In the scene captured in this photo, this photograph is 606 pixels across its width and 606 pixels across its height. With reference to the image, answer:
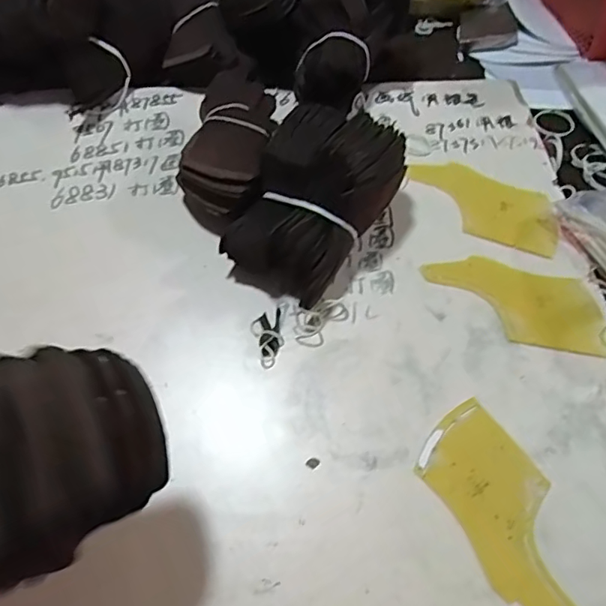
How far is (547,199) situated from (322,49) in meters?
0.27

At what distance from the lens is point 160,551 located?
33.8cm

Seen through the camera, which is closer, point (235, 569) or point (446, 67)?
point (235, 569)

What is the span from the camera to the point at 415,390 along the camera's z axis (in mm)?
398

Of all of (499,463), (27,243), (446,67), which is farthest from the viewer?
(446,67)

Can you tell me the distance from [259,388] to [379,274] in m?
0.14

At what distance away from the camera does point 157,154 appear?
539 mm

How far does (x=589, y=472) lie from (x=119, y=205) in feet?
1.48

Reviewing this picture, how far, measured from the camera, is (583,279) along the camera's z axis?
1.488 ft

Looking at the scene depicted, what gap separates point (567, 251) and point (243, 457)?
0.33 metres

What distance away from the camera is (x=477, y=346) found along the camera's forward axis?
418 mm

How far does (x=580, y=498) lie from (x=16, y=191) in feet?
1.79

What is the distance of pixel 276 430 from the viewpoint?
0.38m

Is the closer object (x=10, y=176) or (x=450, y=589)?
(x=450, y=589)

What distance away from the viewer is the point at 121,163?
53.0 centimetres

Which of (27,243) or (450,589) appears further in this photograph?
(27,243)

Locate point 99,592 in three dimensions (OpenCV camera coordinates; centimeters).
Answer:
(-12.6, 17.9, 32.4)

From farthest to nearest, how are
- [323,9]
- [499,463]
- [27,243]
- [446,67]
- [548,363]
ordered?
[446,67]
[323,9]
[27,243]
[548,363]
[499,463]

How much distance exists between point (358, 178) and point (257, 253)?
0.10 metres

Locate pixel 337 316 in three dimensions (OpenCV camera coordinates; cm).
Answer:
(2.8, 1.1, 43.3)

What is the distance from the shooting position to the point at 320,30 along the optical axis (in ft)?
1.79

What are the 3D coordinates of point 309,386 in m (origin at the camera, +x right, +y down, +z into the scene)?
(0.005, 0.064, 0.401)

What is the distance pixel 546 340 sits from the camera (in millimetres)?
420
